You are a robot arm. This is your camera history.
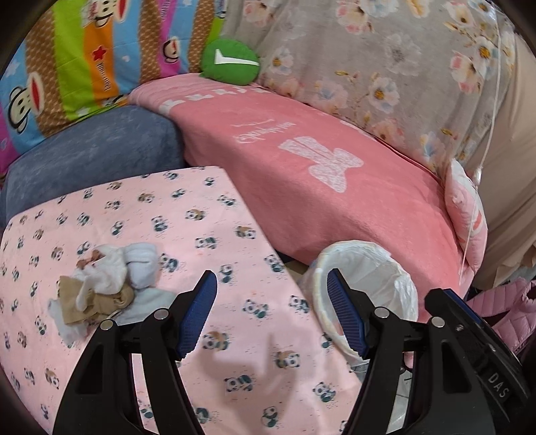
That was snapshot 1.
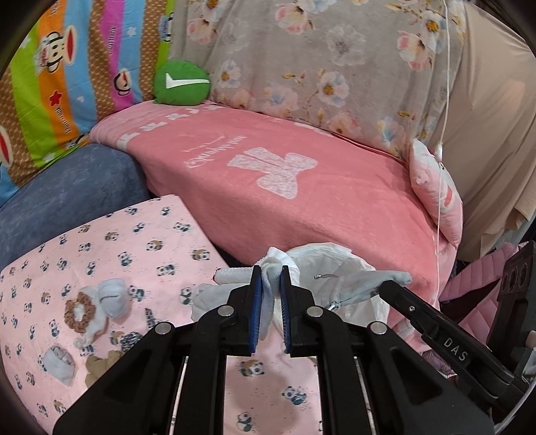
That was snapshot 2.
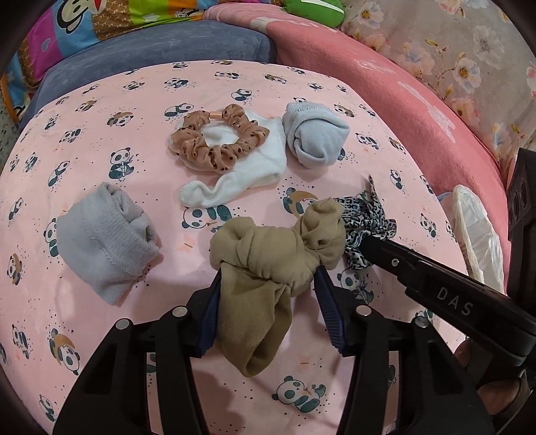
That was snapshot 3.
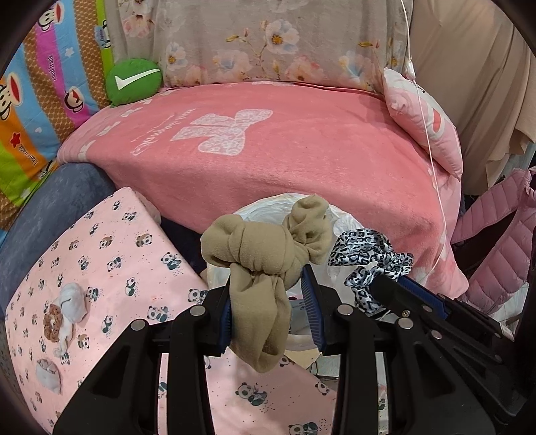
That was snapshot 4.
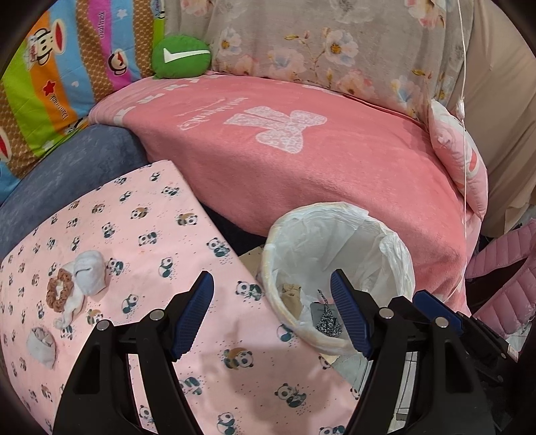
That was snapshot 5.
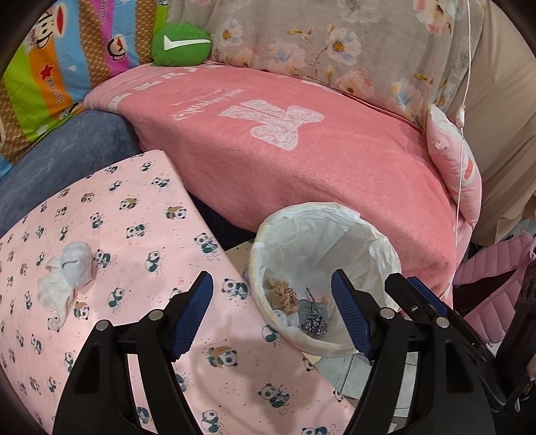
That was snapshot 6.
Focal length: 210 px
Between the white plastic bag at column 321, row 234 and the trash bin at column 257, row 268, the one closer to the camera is the trash bin.
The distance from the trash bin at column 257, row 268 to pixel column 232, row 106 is 17.3 inches.
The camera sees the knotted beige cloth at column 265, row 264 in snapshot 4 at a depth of 3.9 inches.
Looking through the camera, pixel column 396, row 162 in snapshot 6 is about 18.6 inches away.
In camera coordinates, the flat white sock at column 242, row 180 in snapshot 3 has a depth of 5.5 inches.
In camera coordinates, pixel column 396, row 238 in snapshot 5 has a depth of 12.3 inches.
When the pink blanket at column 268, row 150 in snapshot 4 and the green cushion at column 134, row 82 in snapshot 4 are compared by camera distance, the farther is the green cushion.
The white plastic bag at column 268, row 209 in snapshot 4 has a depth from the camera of 14.3 inches.
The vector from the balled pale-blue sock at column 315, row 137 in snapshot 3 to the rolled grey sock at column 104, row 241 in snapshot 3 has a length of 6.1 inches.
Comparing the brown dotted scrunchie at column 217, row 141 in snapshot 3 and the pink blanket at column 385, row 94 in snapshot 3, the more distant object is the pink blanket.
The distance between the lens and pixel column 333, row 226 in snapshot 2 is 18.0 inches.
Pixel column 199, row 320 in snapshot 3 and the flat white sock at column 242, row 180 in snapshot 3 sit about 3.8 inches from each other.
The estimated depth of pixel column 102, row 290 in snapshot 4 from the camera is 9.6 inches.
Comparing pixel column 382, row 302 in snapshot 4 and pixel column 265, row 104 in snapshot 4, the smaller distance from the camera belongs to pixel column 382, row 302 in snapshot 4.
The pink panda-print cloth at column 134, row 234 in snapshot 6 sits 10.6 inches from the camera.
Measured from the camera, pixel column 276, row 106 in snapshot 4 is 23.4 inches away.
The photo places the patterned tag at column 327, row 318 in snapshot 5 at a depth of 16.6 inches.
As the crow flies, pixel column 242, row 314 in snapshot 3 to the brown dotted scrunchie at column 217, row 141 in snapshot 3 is 4.7 inches.
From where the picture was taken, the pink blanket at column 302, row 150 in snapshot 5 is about 16.4 inches away.
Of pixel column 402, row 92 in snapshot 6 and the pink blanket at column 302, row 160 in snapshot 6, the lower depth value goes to the pink blanket at column 302, row 160 in snapshot 6.
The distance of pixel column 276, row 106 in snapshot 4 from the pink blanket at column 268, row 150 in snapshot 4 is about 11.1 inches.
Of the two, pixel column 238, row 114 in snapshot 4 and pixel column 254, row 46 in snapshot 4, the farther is pixel column 254, row 46 in snapshot 4.
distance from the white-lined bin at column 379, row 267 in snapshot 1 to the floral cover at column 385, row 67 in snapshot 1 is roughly 33.8 inches
